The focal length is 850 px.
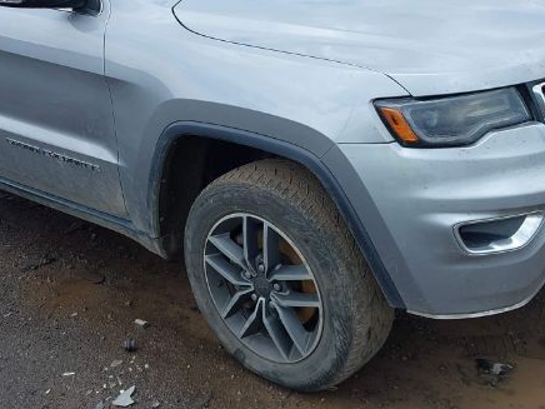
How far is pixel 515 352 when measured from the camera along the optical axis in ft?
10.9

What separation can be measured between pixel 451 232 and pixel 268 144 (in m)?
0.65

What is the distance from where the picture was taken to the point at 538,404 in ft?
9.93

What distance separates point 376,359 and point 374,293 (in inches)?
23.8

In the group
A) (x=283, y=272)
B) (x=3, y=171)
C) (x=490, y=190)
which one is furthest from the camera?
(x=3, y=171)

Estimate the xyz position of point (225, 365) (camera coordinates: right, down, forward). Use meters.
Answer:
(-0.19, 0.63, 3.41)

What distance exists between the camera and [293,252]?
9.79 feet

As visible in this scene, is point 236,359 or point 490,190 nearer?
point 490,190

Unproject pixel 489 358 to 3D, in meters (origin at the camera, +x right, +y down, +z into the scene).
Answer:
(0.83, 0.58, 3.31)

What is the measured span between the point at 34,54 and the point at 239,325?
1.40 metres

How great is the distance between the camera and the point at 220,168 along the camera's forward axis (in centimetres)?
336

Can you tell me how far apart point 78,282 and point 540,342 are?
216 centimetres

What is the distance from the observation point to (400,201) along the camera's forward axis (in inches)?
100.0

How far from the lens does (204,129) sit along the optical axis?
2.91 metres

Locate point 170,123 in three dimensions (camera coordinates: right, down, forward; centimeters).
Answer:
(-36, -29, 301)

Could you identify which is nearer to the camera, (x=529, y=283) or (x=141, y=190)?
(x=529, y=283)

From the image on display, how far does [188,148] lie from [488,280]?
4.01 ft

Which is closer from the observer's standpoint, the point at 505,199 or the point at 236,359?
the point at 505,199

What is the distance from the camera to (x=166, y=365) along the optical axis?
343 centimetres

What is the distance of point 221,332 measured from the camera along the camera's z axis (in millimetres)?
3306

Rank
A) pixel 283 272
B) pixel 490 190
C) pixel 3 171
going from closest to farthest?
pixel 490 190 → pixel 283 272 → pixel 3 171

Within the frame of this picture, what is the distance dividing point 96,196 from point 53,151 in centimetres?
29

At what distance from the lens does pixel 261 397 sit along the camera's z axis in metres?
3.20
